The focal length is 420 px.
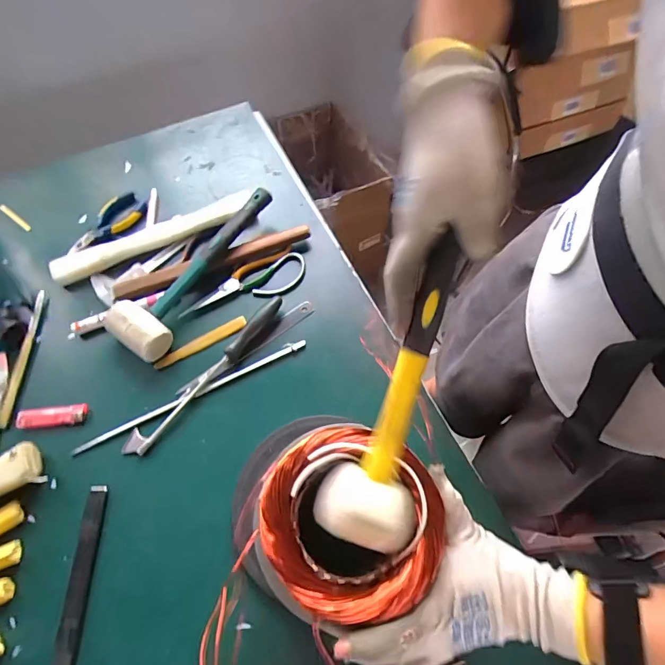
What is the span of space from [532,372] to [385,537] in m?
0.222

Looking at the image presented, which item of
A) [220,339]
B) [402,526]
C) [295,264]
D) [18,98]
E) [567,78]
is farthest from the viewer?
[18,98]

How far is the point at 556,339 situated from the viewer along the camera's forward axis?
359 millimetres

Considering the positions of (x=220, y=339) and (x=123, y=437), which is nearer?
(x=123, y=437)

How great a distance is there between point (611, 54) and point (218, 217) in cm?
103.4

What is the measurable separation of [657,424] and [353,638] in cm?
27.3

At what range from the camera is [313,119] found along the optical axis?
1217 millimetres

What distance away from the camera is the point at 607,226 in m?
0.316

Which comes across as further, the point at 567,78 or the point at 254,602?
the point at 567,78

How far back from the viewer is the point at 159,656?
16.17 inches

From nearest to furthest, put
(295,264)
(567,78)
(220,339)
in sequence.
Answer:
(220,339)
(295,264)
(567,78)

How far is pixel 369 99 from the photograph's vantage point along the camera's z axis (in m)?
1.412

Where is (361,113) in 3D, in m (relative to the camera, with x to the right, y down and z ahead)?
(0.102, -0.760, 1.447)

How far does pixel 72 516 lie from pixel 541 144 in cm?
133.1

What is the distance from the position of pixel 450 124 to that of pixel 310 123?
110.5 centimetres

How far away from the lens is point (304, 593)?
0.922 ft

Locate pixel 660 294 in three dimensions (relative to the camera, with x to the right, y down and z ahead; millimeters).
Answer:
(217, -25, 276)

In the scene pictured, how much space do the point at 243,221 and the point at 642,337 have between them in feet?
1.580

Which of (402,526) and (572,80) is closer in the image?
(402,526)

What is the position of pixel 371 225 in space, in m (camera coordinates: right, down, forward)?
(0.118, -0.325, 1.261)

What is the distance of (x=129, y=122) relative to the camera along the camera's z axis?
123.7 cm

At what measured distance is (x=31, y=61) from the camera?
104.2 cm

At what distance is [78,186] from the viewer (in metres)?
0.673
